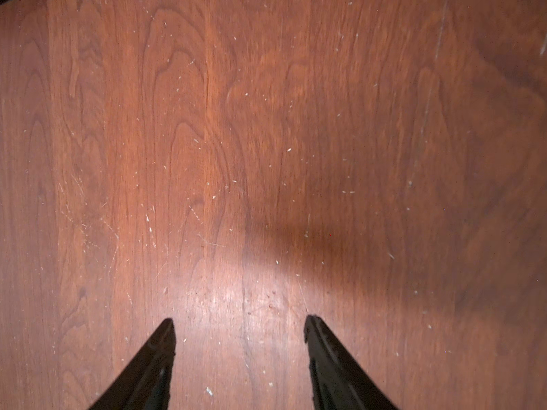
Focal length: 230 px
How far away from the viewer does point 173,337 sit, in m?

0.087

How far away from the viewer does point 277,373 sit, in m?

0.146

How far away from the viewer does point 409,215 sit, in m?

0.127

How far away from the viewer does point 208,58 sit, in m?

0.142

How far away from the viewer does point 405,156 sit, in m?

0.126

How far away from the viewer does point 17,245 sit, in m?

0.187

